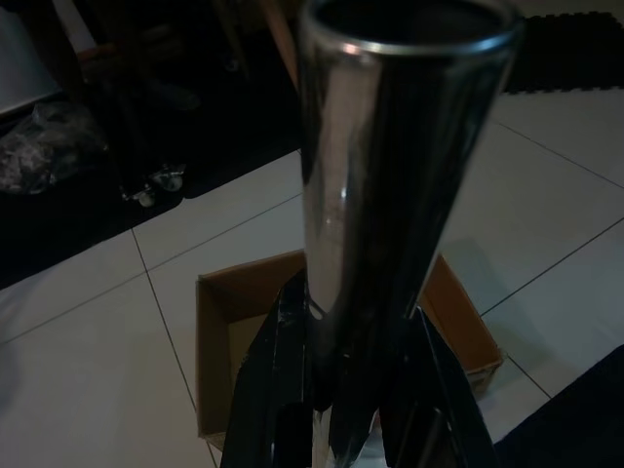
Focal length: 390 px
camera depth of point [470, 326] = 22.8 in.
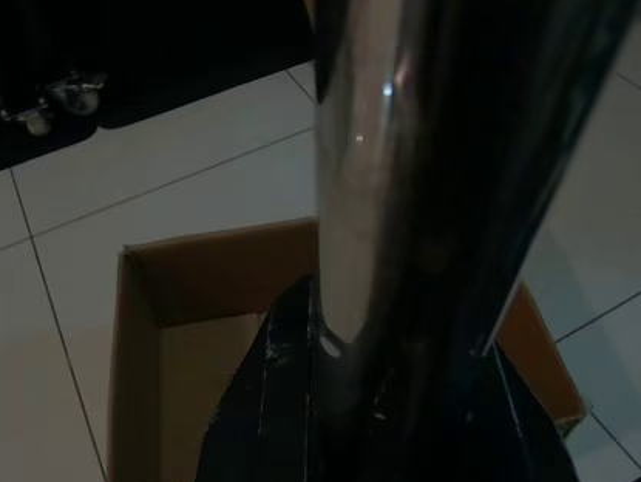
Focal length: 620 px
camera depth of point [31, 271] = 33.5 in.
